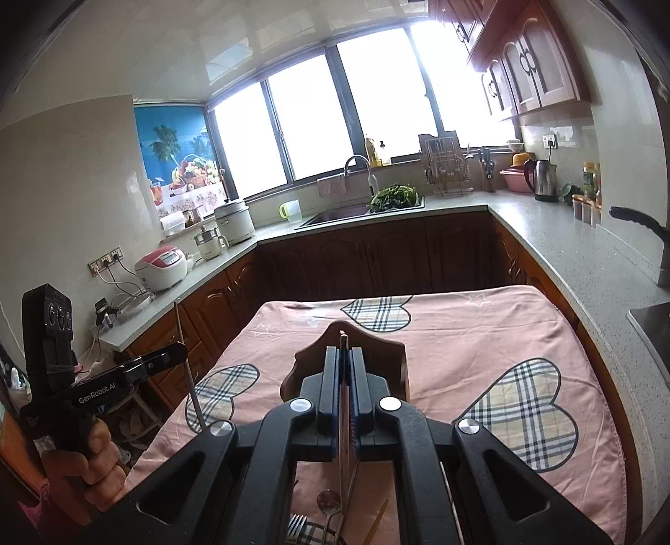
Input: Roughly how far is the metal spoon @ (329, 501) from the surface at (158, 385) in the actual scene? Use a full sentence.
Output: As the crow flies, the metal spoon @ (329, 501) to the surface at (158, 385) is 1067 mm.
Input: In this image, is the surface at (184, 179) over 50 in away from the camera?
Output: yep
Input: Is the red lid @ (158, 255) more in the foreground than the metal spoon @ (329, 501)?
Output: nope
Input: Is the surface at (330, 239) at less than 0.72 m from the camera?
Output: nope
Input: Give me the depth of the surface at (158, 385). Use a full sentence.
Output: The distance between the lens and the surface at (158, 385) is 902 mm.
